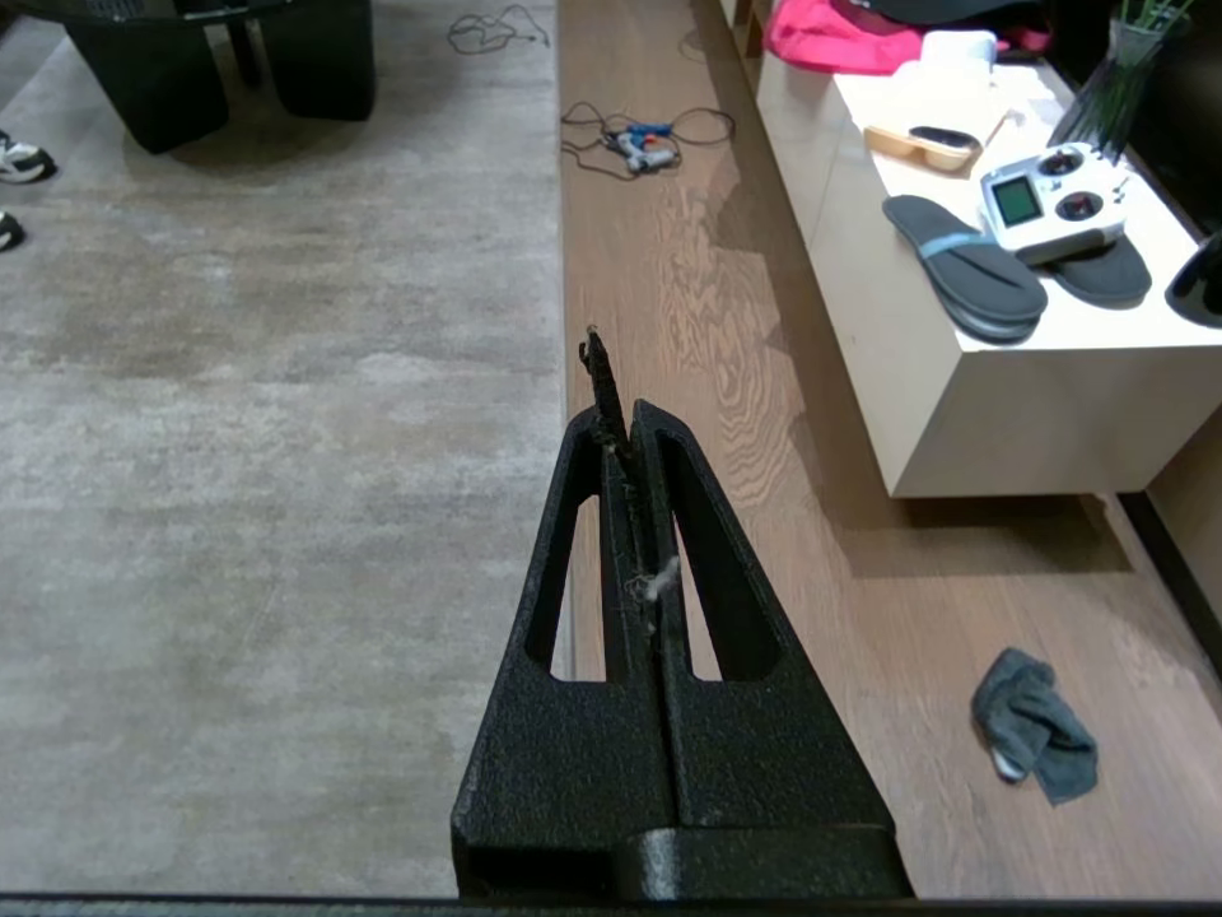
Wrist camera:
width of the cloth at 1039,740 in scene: 4.5 in.
